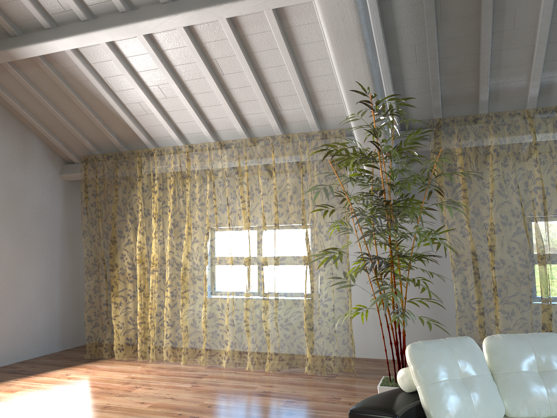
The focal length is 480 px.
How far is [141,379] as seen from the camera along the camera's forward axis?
16.2ft

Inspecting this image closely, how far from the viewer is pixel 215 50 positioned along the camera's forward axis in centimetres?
462

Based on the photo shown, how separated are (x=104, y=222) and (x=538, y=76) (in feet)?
47.7

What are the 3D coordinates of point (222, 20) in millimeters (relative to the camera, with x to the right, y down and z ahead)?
(-488, -1648, 4218)

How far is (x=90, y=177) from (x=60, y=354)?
1090cm

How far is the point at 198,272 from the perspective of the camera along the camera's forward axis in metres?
14.5

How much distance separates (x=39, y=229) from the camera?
20.5 ft

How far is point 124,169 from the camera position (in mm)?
15758

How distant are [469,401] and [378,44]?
3.00 m

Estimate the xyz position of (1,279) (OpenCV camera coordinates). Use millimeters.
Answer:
(-3264, 830, 5682)

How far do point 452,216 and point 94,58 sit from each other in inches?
150

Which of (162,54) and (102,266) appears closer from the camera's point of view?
(162,54)

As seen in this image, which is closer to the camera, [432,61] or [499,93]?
[432,61]

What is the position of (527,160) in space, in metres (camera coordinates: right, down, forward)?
(5.18, -1.01, 10.03)

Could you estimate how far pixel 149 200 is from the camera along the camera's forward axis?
51.7 ft

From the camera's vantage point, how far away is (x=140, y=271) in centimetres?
2341

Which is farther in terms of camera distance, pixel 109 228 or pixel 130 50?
pixel 109 228

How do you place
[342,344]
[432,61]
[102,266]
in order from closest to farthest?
[432,61] → [342,344] → [102,266]

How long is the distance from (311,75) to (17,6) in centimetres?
283

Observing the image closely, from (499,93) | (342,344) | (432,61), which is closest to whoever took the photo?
(432,61)

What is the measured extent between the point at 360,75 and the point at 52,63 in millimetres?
3301

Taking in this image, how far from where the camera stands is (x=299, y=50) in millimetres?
4472

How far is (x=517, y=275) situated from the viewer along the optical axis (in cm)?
964
